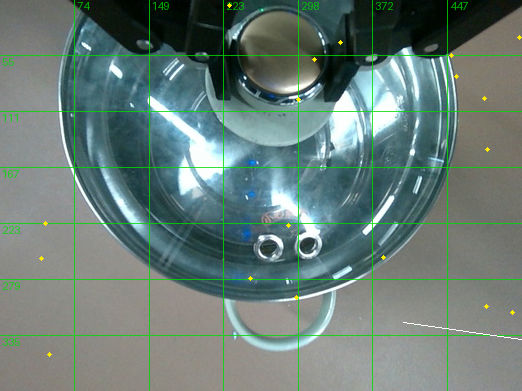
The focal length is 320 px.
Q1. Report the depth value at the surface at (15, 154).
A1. 32.0 cm

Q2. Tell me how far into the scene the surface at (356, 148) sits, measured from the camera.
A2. 22.1 cm

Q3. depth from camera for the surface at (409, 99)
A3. 21.4 cm

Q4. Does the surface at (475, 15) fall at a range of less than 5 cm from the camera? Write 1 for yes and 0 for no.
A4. 0

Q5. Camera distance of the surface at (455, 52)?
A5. 34.6 cm

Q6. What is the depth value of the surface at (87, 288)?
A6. 30.9 cm

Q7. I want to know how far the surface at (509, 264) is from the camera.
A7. 32.6 cm

